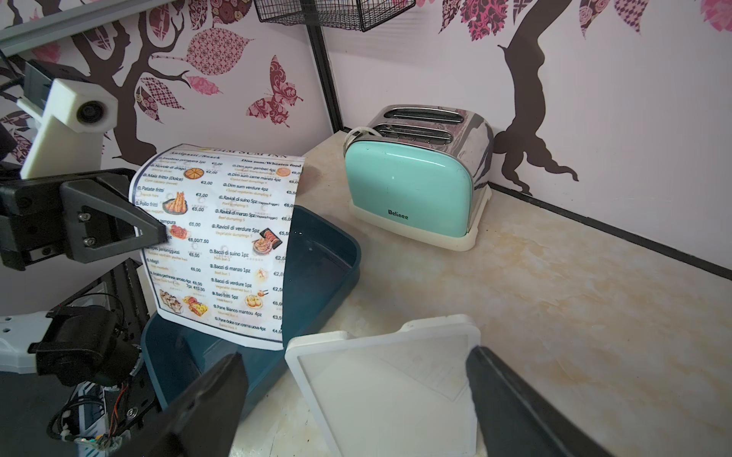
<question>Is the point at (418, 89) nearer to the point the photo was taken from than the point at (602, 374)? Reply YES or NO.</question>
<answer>NO.</answer>
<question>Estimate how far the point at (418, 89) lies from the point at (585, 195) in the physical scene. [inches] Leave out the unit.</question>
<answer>16.4</answer>
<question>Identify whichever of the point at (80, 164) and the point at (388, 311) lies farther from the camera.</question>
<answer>point at (388, 311)</answer>
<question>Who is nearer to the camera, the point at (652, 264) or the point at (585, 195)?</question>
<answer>point at (652, 264)</answer>
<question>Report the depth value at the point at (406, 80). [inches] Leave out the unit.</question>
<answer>25.6</answer>
